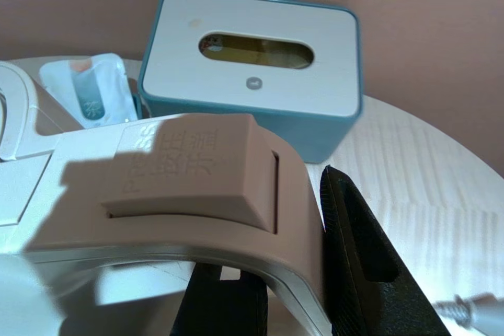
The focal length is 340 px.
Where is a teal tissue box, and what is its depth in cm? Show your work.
Pixel: (251, 68)
Edges: (150, 36), (361, 95)
Apparent size = √((361 - 150)² + (95 - 36)²) = 219 px
True size ≈ 16.9 cm
Distance = focal length × true size / apparent size = 340 × 16.9 / 219 = 26.2 cm
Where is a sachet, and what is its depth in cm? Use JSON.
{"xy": [90, 94], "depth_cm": 28.7}
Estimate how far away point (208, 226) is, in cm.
7.2
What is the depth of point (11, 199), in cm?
8.8
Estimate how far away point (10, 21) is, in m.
0.27
